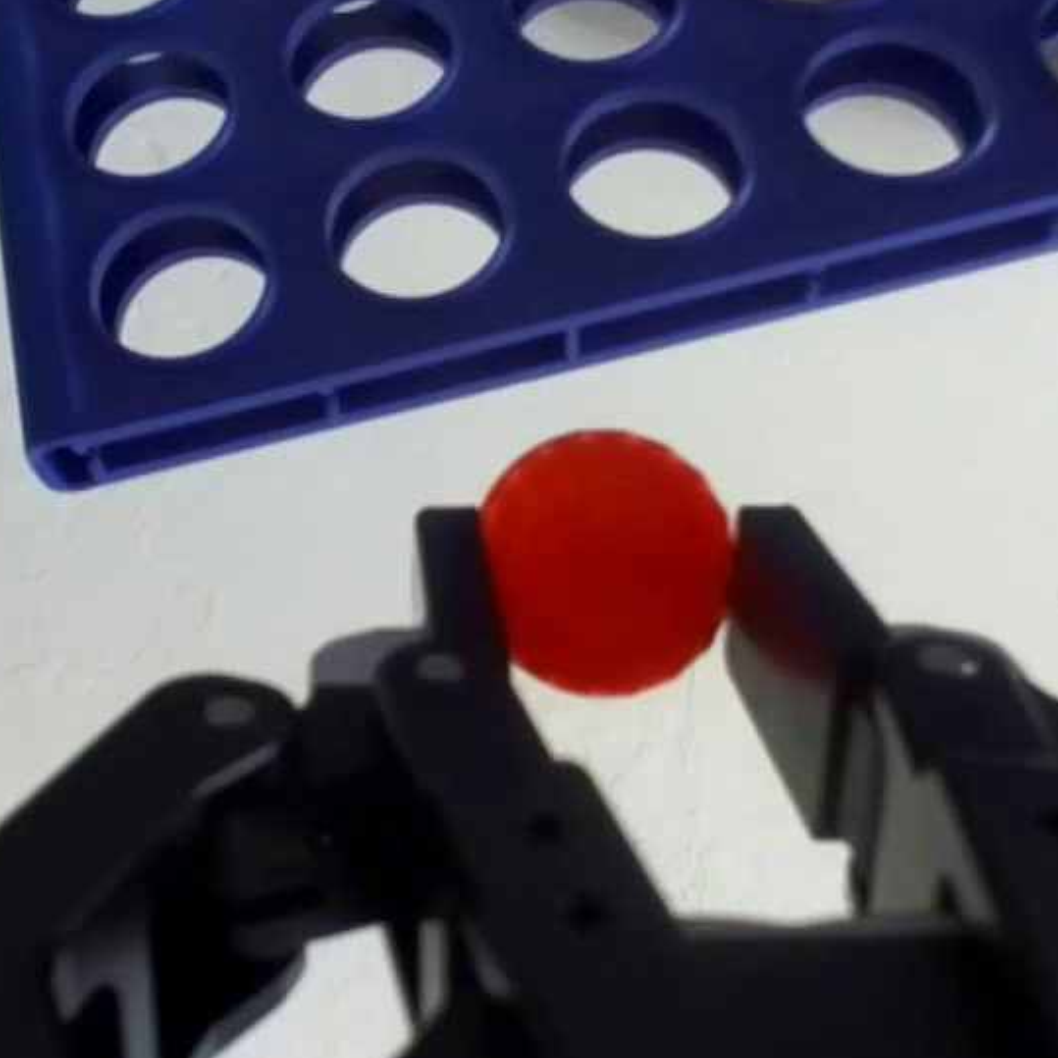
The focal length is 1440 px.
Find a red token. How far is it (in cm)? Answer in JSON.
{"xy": [607, 532], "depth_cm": 16.0}
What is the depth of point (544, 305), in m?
0.20
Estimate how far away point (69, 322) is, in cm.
20.4
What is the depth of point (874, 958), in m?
0.09
